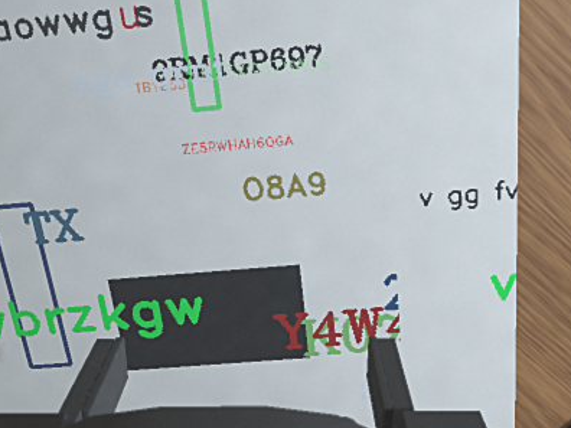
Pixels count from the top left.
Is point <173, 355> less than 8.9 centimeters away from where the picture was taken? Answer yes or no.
No.

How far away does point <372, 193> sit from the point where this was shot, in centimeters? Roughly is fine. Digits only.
19

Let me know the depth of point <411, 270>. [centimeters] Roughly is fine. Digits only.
20

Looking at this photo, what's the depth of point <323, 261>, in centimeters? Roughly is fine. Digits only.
20

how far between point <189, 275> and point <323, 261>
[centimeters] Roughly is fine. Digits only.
4

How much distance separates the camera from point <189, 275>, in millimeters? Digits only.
206

